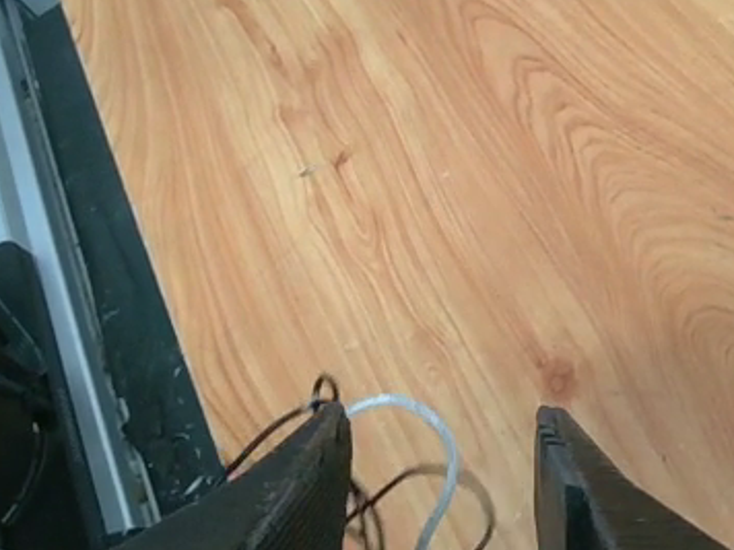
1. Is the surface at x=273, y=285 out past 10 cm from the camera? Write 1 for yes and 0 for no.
1
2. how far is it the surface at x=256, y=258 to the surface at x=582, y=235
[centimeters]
12.7 cm
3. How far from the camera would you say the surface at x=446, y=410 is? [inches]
11.4 in
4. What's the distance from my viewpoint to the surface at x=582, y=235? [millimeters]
297 mm
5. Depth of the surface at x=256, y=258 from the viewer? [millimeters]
351 mm
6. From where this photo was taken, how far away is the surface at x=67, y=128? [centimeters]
45.1 cm
